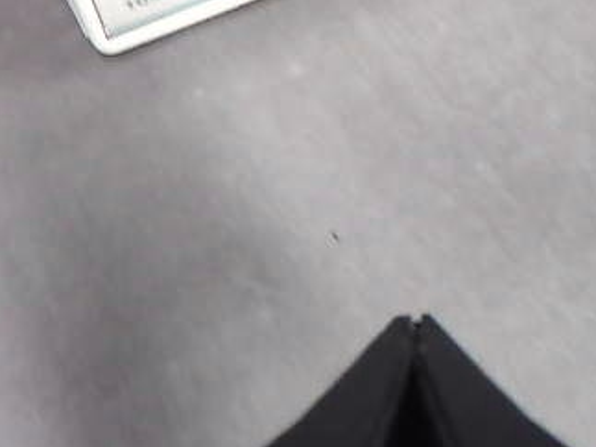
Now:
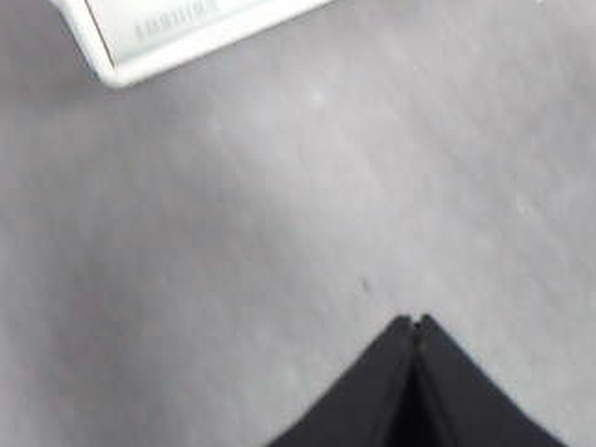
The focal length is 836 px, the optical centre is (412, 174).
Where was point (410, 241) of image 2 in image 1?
[378, 198]
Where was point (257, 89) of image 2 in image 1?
[240, 62]
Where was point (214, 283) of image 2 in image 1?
[197, 233]
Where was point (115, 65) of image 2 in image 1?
[108, 34]
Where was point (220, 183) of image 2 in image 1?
[204, 145]
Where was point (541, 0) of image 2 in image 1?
out of view
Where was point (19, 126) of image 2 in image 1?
[21, 93]
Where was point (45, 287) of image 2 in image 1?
[42, 235]
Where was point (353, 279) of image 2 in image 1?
[325, 231]
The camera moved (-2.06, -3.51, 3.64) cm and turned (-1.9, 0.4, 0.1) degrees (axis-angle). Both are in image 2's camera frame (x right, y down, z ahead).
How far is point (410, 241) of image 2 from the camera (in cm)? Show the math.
Match in image 1: (378, 198)
Lens distortion: small
Corrected for the turn = (378, 198) rotated by (1.9, -0.4, -0.1) degrees = (372, 170)
Parallax in y = 170 - 241 = -71 px
Pixels from centre = 170 - 174 = -4 px
Depth = (focal length * move down - pixels from centre * move ahead) / parallax = (836 * (-3.51) - (-4) * 3.64) / (-71) = (-2934.36 - (-14.56)) / (-71) = -2919.8 / (-71) = 41.1 cm
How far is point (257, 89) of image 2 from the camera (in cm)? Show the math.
Match in image 1: (240, 62)
Lens distortion: small
Corrected for the turn = (240, 62) rotated by (1.9, -0.4, -0.1) degrees = (233, 34)
Parallax in y = 34 - 89 = -55 px
Pixels from centre = 34 - 174 = -140 px
Depth = (focal length * move down - pixels from centre * move ahead) / parallax = (836 * (-3.51) - (-140) * 3.64) / (-55) = (-2934.36 - (-509.6)) / (-55) = -2424.76 / (-55) = 44.1 cm
